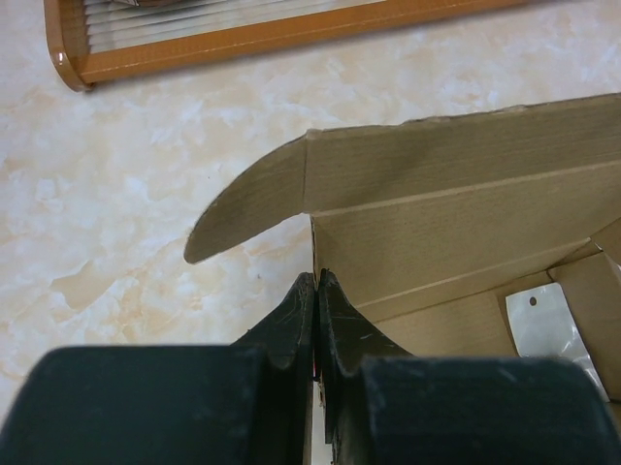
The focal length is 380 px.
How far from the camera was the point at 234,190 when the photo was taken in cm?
10.9

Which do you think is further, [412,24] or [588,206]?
[412,24]

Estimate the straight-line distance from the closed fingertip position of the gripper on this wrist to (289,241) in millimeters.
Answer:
121

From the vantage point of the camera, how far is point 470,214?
0.524ft

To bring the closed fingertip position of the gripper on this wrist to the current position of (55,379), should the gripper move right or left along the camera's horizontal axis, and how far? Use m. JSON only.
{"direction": "left", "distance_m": 0.023}

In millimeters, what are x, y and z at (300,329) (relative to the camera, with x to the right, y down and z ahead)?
(-4, 23, 88)

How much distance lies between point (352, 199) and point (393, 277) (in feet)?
0.255

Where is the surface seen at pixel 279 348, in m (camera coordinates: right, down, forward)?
(-0.007, 0.023, 0.077)

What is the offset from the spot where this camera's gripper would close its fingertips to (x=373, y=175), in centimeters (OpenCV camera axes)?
(1.8, -3.8, -2.7)

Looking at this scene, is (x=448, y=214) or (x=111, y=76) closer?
(x=448, y=214)

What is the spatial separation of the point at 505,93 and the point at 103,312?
0.343m

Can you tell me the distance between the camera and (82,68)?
0.270 metres

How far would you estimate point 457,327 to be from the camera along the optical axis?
0.252 meters

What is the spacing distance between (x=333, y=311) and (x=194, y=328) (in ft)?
0.578

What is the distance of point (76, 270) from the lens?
25.8 cm

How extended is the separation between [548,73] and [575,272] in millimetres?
177

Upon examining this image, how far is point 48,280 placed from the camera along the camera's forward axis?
0.255 metres

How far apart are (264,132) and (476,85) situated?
176 mm

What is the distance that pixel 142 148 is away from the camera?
28.3 cm

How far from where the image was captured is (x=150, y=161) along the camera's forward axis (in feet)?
0.920

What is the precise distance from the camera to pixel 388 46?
31.3cm

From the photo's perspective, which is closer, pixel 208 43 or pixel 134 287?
pixel 134 287

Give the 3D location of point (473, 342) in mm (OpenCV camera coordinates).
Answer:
(104, 73, 250)

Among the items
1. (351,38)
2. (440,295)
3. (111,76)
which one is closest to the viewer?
(440,295)

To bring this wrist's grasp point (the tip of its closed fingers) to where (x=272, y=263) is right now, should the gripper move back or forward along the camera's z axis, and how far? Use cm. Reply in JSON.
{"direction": "forward", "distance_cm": 11.4}

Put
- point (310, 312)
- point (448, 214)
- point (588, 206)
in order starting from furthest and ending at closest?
point (588, 206), point (448, 214), point (310, 312)

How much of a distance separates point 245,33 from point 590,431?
0.312 metres
